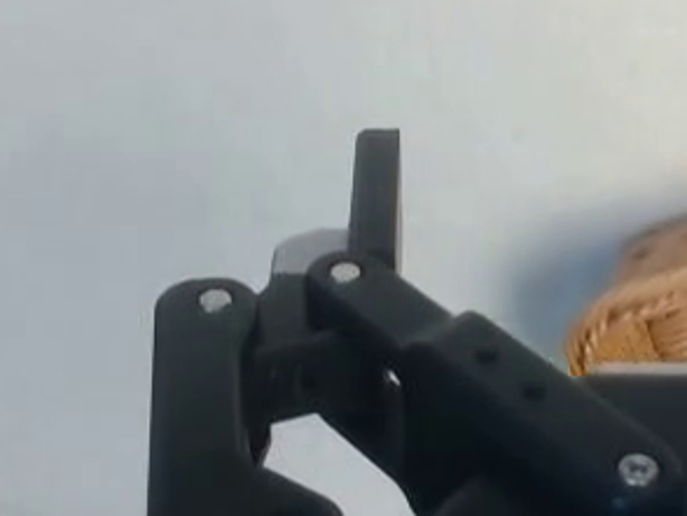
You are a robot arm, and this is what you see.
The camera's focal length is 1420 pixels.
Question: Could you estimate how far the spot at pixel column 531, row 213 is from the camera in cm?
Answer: 56.8

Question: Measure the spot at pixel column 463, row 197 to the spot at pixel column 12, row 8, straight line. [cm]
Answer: 17.9

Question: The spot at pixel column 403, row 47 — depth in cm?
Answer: 52.7

